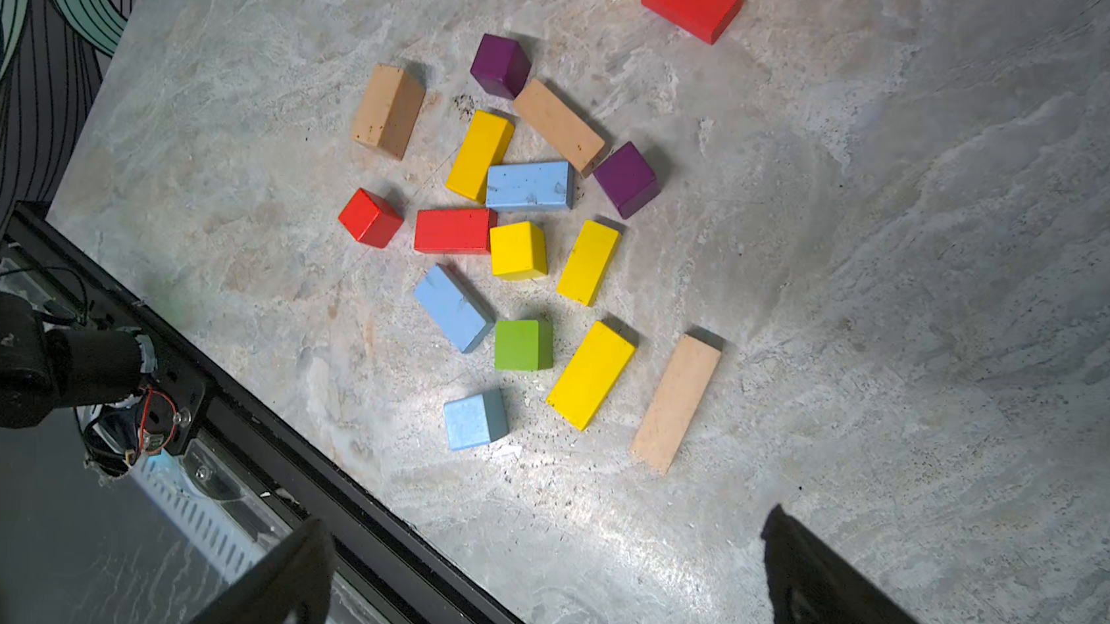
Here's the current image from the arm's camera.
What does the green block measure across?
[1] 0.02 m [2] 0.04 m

2

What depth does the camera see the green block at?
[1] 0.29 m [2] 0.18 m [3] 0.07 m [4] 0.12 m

1

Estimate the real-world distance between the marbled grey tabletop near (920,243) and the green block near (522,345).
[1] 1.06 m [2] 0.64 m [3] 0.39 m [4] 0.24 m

4

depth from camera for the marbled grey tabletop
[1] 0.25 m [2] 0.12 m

1

